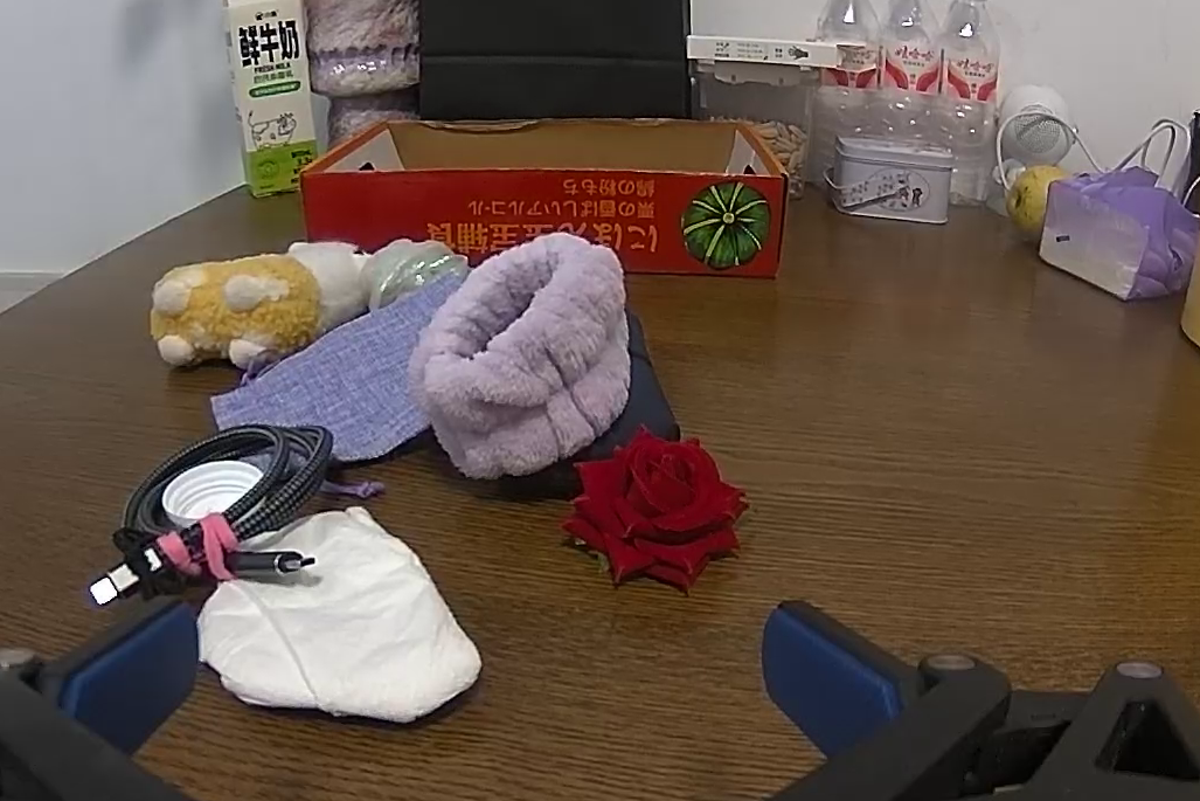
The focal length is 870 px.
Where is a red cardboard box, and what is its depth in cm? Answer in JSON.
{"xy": [692, 199], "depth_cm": 53.8}
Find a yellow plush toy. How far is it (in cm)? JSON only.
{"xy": [244, 310], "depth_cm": 42.6}
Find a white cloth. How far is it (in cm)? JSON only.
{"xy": [361, 637], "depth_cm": 25.1}
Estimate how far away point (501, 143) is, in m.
0.761
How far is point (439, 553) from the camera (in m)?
0.309
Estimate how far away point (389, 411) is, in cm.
38.5
